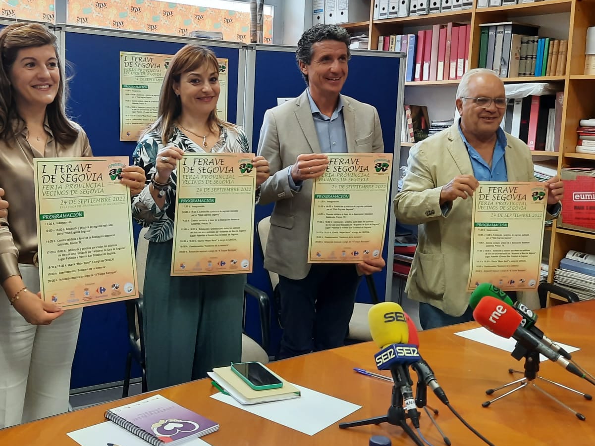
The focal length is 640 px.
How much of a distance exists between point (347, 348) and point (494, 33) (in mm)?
3110

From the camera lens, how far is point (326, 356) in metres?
1.82

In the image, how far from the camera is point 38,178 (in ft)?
5.01

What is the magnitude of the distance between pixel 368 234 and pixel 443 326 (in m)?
0.39

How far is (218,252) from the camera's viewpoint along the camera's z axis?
1.99 meters

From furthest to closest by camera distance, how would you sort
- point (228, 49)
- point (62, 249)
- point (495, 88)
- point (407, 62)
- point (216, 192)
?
point (407, 62) → point (228, 49) → point (495, 88) → point (216, 192) → point (62, 249)

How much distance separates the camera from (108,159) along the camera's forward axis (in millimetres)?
1660

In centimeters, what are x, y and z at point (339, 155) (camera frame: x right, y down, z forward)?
(14, -23, 221)

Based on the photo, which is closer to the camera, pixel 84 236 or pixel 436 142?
pixel 84 236

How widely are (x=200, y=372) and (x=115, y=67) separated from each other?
1.55 metres

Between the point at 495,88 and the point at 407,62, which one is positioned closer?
the point at 495,88

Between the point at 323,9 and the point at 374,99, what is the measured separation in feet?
6.38

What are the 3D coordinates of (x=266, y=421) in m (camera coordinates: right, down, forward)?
(-0.07, 0.43, 1.39)

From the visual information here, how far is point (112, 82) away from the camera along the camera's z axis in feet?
9.56

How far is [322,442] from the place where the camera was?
4.33 feet

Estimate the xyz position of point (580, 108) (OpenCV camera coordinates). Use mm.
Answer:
(1669, -690, 3981)

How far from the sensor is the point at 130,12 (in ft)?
15.6

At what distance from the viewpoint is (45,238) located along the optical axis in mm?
1537

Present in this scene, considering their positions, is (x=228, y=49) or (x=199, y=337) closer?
(x=199, y=337)

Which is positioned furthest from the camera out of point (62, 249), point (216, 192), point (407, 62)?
point (407, 62)

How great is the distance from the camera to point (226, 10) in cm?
534

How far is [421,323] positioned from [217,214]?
3.27 ft

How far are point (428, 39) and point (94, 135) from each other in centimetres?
277
